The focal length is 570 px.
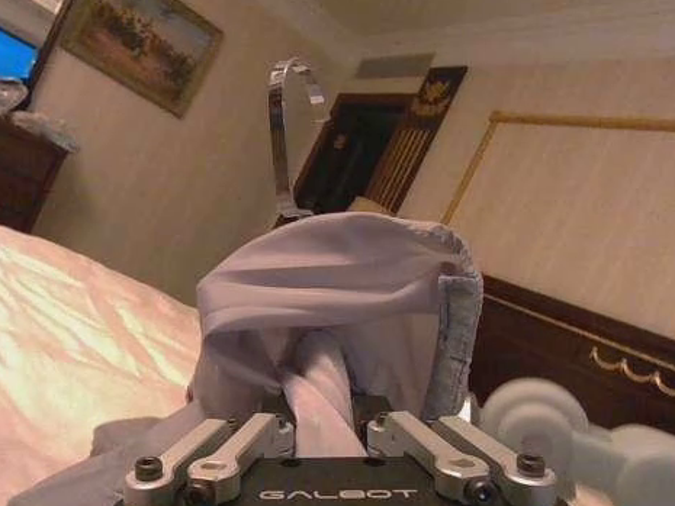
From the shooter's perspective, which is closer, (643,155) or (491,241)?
(643,155)

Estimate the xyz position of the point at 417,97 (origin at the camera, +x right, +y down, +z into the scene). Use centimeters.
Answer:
(46.8, -92.5, 350.2)

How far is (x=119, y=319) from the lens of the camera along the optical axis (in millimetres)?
1212

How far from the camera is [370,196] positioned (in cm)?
348.0

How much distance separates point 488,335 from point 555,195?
0.681 meters

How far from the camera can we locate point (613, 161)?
2.434 metres

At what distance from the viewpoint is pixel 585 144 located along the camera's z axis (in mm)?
2561

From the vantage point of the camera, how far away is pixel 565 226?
246.7cm

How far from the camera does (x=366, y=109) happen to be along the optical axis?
155.42 inches

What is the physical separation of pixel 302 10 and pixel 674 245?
2855mm

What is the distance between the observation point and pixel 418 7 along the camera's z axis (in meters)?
3.427

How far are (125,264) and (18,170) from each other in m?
1.046

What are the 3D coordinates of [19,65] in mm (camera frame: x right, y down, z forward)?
(-1756, -1037, 3047)

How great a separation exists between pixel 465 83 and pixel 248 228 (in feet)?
5.785

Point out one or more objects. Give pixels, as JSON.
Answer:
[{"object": "silver hook", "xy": [279, 128]}, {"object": "cloth", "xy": [331, 284]}]

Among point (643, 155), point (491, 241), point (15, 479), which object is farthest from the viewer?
point (491, 241)

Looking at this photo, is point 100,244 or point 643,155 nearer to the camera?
point 643,155

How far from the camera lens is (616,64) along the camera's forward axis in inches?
102.83
